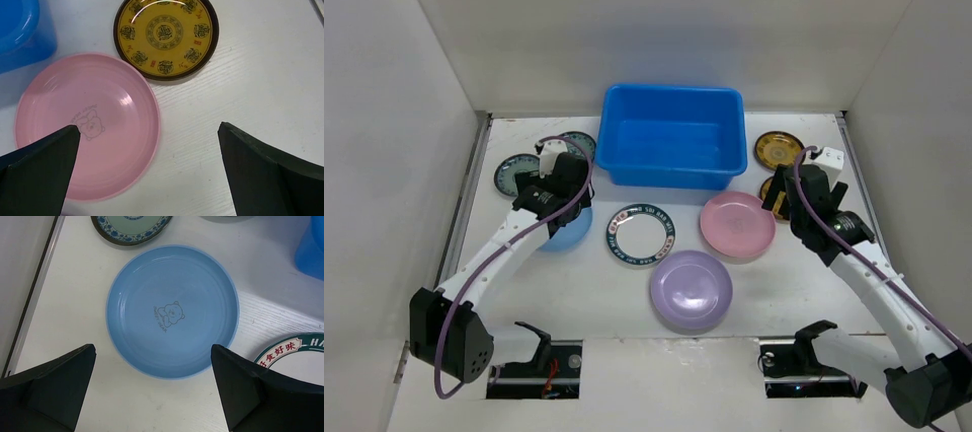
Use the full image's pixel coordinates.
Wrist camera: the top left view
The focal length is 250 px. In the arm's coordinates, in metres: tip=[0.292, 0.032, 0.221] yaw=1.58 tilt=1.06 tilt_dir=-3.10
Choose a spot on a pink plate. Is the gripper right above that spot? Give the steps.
Pink plate: at (88, 123)
Where the gripper would land: (161, 137)
Error right in the image ≈ -0.105 m
Error up in the image ≈ 0.020 m
Image right, in the arm's axes = (cos(yaw), sin(yaw)) = (cos(1.58), sin(1.58)) = (-0.009, 1.000)
Image up, in the arm's axes = (-sin(yaw), cos(yaw)) = (-1.000, -0.009)
Move = error right × image right + error up × image up = -0.105 × (-0.009, 1.000) + 0.020 × (-1.000, -0.009) = (-0.019, -0.105) m
New position = tip + move = (0.292, 0.032) + (-0.019, -0.105) = (0.273, -0.073) m
Distance to move = √((-0.019)² + (-0.105)²) = 0.107 m
Lined up (within 0.02 m)? 0.107 ≥ 0.02, so no
